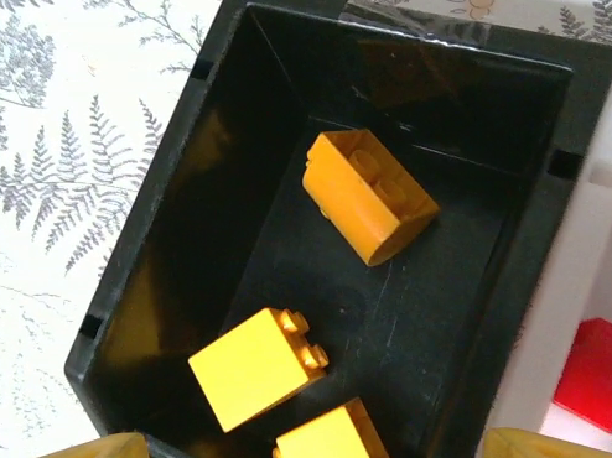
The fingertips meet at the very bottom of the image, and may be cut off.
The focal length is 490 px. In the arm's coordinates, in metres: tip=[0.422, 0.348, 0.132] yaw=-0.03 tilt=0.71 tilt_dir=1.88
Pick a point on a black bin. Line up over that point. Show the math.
Black bin: at (146, 284)
Where the gripper would land: (385, 413)
Offset right in the picture ≈ -0.068 m
Offset up in the picture ≈ 0.046 m
Picture right, in the arm's axes = (cos(yaw), sin(yaw)) = (cos(-0.03), sin(-0.03)) = (1.000, -0.030)
Picture up, in the arm's axes = (-sin(yaw), cos(yaw)) = (0.030, 1.000)
Move = offset right * picture right + offset up * picture up = -0.068 * (1.000, -0.030) + 0.046 * (0.030, 1.000) = (-0.067, 0.048) m
Goal = tip + move = (0.422, 0.348) + (-0.067, 0.048) = (0.355, 0.396) m
Distance to move = sqrt((-0.067)^2 + 0.048^2) = 0.082 m
Lined up to begin with (within 0.02 m)? 0.082 >= 0.02, so no
